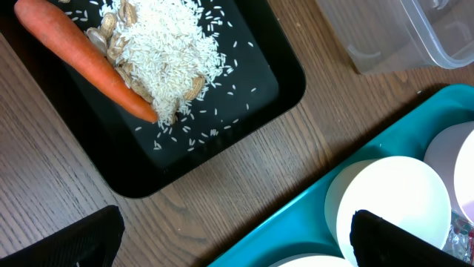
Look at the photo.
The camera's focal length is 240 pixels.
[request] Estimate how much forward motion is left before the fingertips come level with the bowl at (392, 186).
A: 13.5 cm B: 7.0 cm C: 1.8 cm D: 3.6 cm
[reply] A
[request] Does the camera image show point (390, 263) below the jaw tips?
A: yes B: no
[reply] A
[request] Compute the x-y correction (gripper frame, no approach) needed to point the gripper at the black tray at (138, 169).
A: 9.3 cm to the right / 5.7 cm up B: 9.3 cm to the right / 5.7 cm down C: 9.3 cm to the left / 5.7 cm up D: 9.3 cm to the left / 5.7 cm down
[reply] D
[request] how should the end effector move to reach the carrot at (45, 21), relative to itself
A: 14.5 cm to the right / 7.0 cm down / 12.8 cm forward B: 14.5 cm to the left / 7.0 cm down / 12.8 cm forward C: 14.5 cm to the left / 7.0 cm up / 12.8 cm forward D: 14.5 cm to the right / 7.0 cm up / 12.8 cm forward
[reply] C
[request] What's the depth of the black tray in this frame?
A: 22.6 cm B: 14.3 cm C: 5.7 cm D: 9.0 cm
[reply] A
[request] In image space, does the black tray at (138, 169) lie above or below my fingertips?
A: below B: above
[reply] B
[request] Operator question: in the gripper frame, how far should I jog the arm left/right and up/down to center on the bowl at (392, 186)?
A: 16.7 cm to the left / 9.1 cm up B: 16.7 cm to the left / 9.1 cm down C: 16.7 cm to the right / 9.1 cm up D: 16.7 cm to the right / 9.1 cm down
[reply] D
